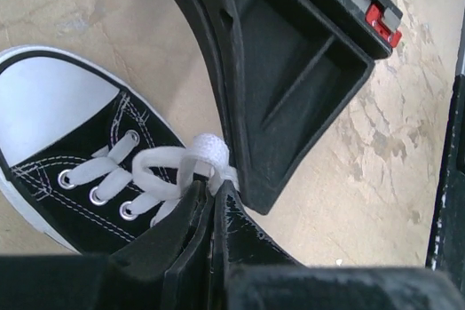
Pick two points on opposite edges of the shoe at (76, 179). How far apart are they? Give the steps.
Real size: about 8.9 cm
Edge pixels: (44, 233), (131, 89)
Apparent size = sqrt((131 - 44)^2 + (233 - 89)^2) = 168 px
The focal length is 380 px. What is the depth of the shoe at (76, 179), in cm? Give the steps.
Depth = focal length * real size / apparent size = 380 * 8.9 / 168 = 20.1 cm
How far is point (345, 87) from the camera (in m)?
0.162
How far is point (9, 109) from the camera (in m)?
0.181
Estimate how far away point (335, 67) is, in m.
0.165
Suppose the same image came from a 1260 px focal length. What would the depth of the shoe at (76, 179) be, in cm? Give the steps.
Depth = focal length * real size / apparent size = 1260 * 8.9 / 168 = 66.8 cm
